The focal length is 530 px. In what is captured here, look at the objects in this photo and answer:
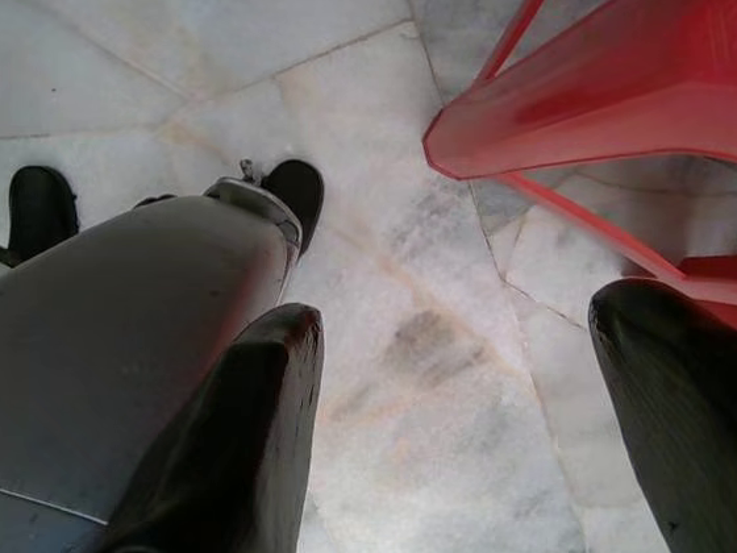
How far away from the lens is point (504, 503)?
70.5 centimetres

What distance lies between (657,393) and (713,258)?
23.56 inches

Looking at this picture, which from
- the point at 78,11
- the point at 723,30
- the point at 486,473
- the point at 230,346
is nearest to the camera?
the point at 230,346

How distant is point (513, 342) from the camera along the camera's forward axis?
659 mm

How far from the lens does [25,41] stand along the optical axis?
0.584 meters

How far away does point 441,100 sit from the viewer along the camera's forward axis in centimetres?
60.1

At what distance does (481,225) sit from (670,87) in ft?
1.372

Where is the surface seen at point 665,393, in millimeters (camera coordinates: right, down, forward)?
(42, 16, 75)

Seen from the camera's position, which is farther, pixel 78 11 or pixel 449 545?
pixel 449 545

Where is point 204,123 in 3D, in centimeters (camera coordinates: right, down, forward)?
(-18.5, -17.2, 60.3)

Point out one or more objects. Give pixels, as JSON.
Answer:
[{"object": "red stool", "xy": [631, 79]}]

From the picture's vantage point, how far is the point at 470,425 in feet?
2.234

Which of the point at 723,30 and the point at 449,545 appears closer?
the point at 723,30

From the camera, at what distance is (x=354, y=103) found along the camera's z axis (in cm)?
60.1

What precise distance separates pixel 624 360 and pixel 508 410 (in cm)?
62.6

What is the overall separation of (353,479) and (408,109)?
46.9 cm

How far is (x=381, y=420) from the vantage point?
0.679m

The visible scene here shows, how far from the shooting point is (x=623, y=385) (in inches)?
3.49
